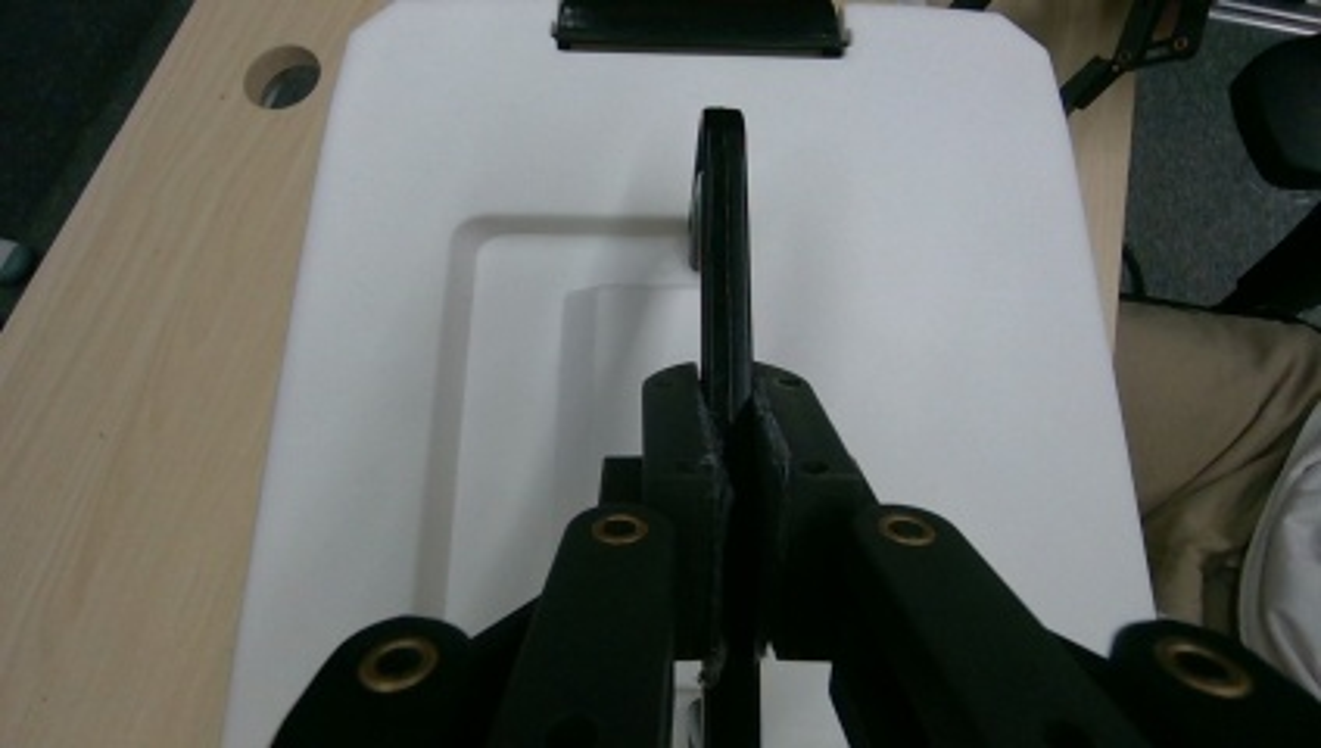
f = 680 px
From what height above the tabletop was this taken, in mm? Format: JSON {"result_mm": 346}
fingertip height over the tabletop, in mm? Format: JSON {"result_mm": 236}
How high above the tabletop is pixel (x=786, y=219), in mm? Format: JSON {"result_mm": 195}
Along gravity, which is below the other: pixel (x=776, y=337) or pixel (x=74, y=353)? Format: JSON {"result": "pixel (x=74, y=353)"}
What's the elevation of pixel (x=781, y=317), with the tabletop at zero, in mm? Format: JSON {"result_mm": 194}
